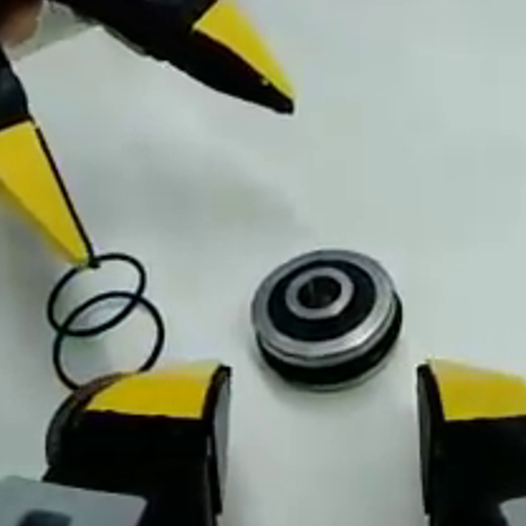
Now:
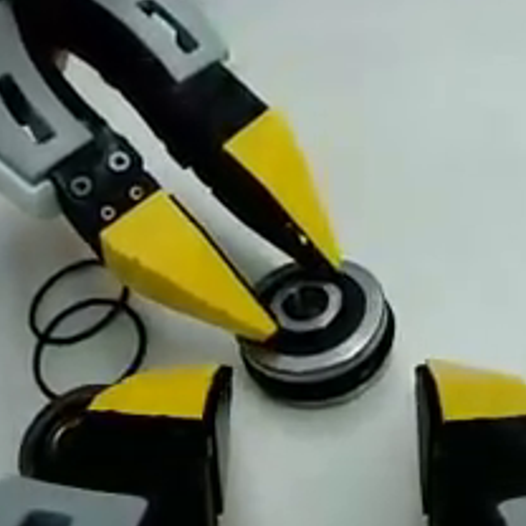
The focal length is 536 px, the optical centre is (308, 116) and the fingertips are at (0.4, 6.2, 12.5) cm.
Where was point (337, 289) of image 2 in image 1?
[348, 279]
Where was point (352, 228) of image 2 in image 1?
[363, 223]
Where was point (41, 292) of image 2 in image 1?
[60, 285]
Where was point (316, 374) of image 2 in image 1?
[327, 359]
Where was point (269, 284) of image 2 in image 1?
[284, 273]
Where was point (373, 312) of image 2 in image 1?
[382, 301]
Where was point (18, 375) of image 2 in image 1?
[39, 367]
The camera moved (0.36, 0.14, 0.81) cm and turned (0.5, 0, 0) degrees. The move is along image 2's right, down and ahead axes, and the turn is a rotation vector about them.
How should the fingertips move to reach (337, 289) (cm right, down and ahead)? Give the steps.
In image 1: (348, 279)
Lens distortion: small
Corrected for the turn = (348, 279) rotated by (-0.5, 0, 0) degrees = (348, 284)
Disparity in x = 348 - 337 = 11 px
Pixels from centre = 348 - 308 = 40 px
Depth = (focal length × move right - pixels from centre × move ahead) / disparity = (536 × 0.36 - 40 × 0.81) / 11 = (192.96 - 32.4) / 11 = 160.56 / 11 = 14.6 cm
Right of the camera ≈ 0.8 cm
Down from the camera ≈ 4.9 cm
Offset = (right, down, depth) - fingertips = (0.8, 4.9, 14.6) - (0.4, 6.2, 12.5) = (0.4, -1.3, 2.1) cm
If I closed now, would that point be between the fingertips? no
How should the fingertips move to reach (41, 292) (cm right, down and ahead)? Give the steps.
In image 1: (60, 285)
Lens distortion: too large to triangulate
Estimated depth ≈ 18.5 cm
Right of the camera ≈ -10.6 cm
Down from the camera ≈ 7.0 cm
Offset = (right, down, depth) - fingertips = (-10.6, 7.0, 18.5) - (0.4, 6.2, 12.5) = (-11.0, 0.8, 6.0) cm
If I closed now, would that point be between the fingertips? no
